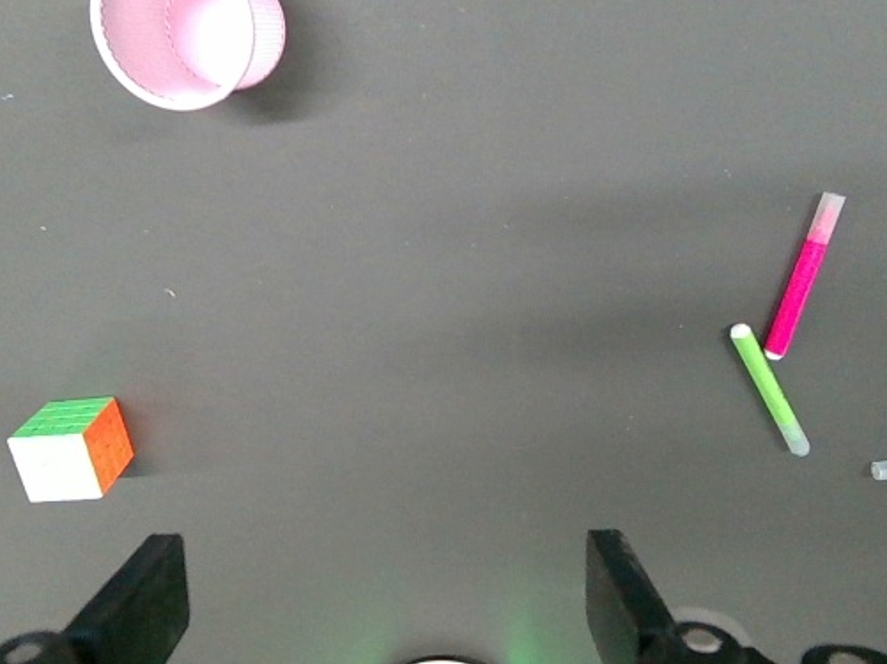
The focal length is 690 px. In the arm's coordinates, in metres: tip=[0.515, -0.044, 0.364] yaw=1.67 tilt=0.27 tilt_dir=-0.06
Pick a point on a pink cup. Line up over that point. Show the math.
Pink cup: pixel (188, 20)
Going straight down, the gripper lands at: (438, 229)
Error right in the picture ≈ -0.166 m
Error up in the picture ≈ 0.148 m
Picture right, in the arm's axes = (cos(yaw), sin(yaw)) = (cos(1.67), sin(1.67)) = (-0.099, 0.995)
Picture up, in the arm's axes = (-sin(yaw), cos(yaw)) = (-0.995, -0.099)
Move = error right × picture right + error up × picture up = -0.166 × (-0.099, 0.995) + 0.148 × (-0.995, -0.099) = (-0.131, -0.180) m
Target = tip + move = (0.515, -0.044) + (-0.131, -0.180) = (0.384, -0.224) m
Length of the move = √((-0.131)² + (-0.180)²) = 0.223 m
Lined up before moving (within 0.02 m)? 0.223 ≥ 0.02, so no
